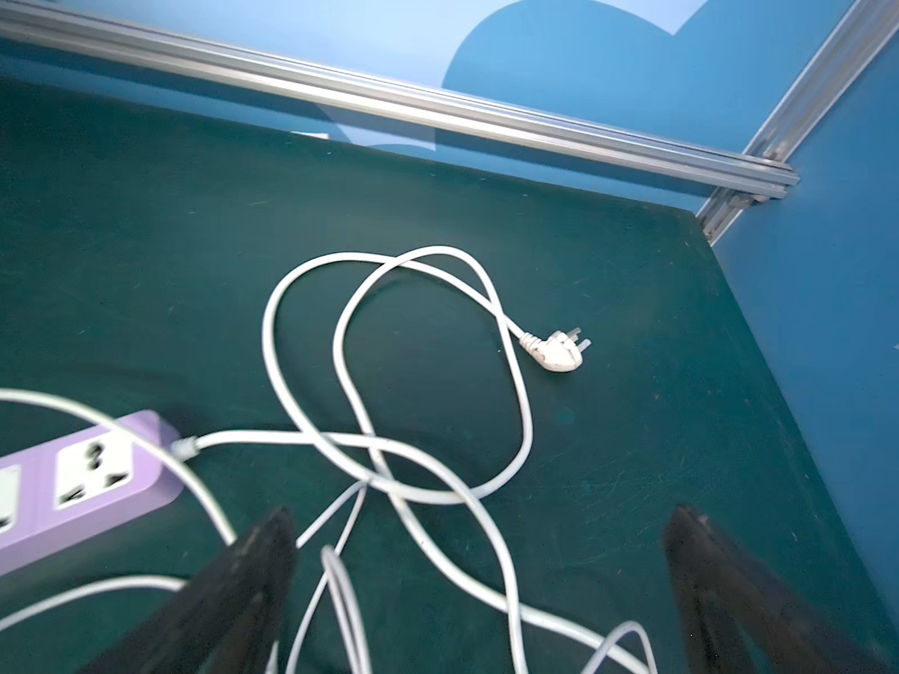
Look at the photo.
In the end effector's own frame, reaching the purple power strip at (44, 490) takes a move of 24.0cm left, 8.8cm down and 8.3cm forward.
